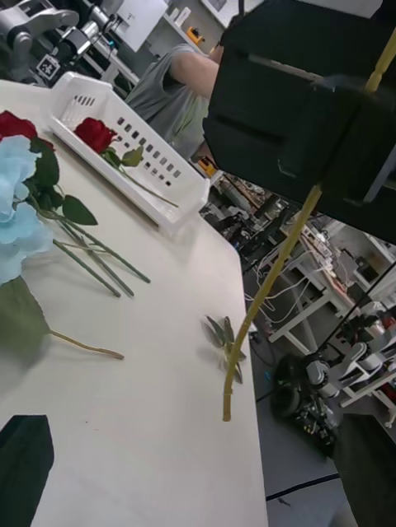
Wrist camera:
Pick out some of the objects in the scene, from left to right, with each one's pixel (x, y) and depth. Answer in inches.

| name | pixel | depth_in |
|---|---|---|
| light blue artificial flower | [24, 235] | 10.1 |
| white plastic basket | [76, 97] | 27.0 |
| red artificial rose | [92, 132] | 25.7 |

